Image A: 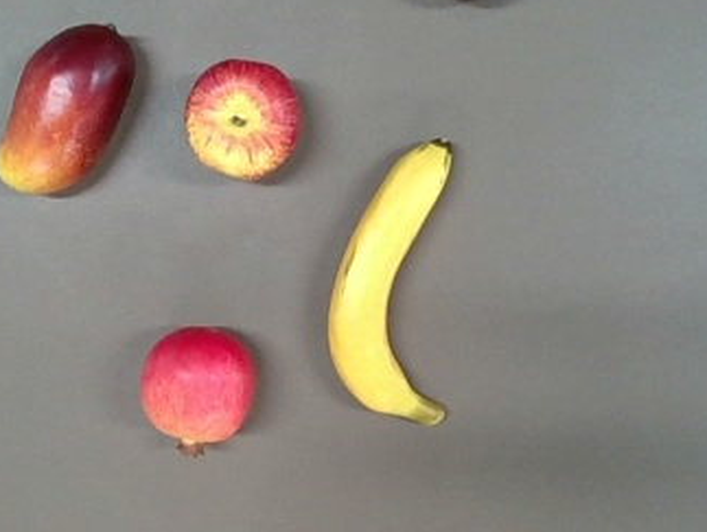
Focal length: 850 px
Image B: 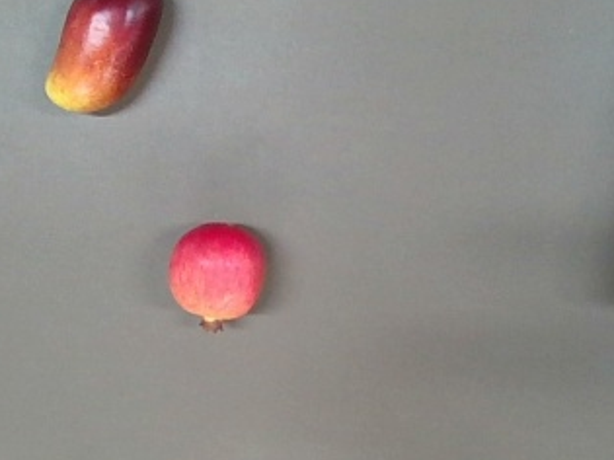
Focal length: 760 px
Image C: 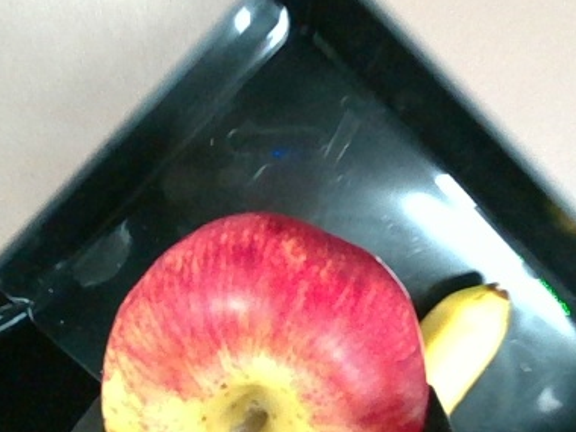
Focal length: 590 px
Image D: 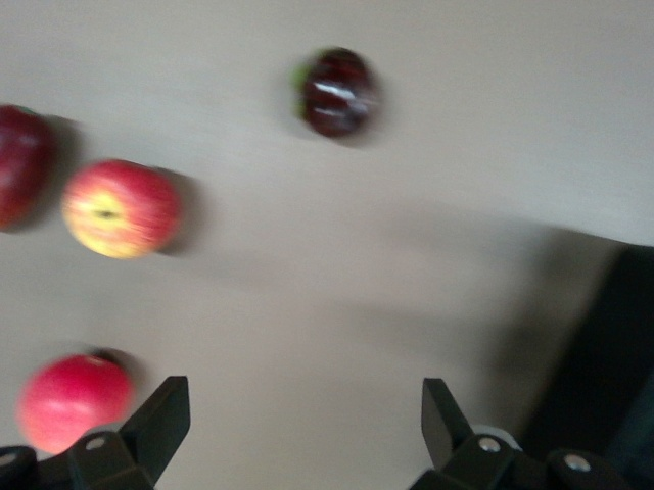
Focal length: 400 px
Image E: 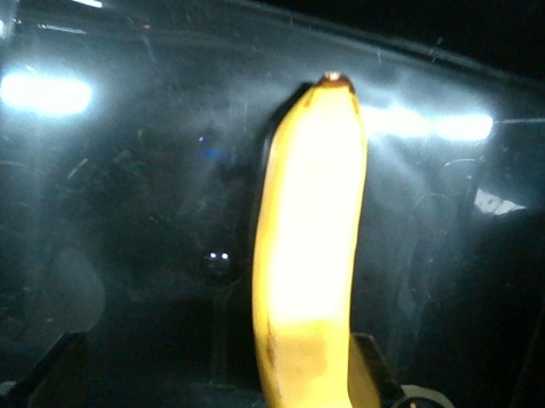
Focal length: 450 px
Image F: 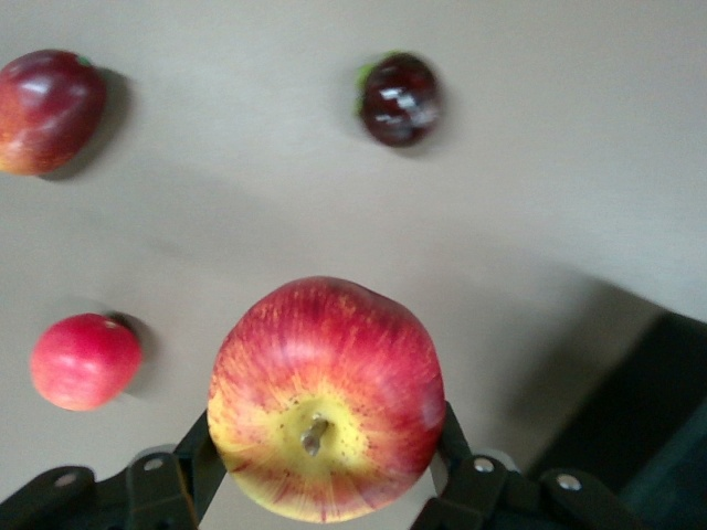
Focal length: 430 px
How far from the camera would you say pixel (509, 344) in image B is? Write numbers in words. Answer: sixty-four centimetres
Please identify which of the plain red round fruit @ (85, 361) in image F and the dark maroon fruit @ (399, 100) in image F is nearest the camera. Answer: the dark maroon fruit
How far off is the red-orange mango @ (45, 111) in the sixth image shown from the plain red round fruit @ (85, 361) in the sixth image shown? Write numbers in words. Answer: nineteen centimetres
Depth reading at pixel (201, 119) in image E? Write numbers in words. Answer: nineteen centimetres
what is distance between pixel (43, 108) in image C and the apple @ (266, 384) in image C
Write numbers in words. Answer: twenty-five centimetres
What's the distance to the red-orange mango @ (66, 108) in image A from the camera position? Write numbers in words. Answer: fifty-three centimetres
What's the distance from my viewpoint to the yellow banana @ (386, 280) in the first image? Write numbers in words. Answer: fifty-six centimetres
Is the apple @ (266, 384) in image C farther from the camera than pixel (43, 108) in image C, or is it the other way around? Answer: pixel (43, 108) in image C
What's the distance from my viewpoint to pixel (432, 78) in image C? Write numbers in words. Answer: twenty-two centimetres
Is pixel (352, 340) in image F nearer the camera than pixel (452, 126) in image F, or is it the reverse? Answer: pixel (352, 340) in image F
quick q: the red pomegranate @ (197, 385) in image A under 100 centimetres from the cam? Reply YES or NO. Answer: YES
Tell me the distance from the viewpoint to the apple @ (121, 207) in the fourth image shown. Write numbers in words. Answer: twenty-eight centimetres
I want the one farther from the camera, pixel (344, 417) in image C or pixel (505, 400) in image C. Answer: pixel (505, 400) in image C
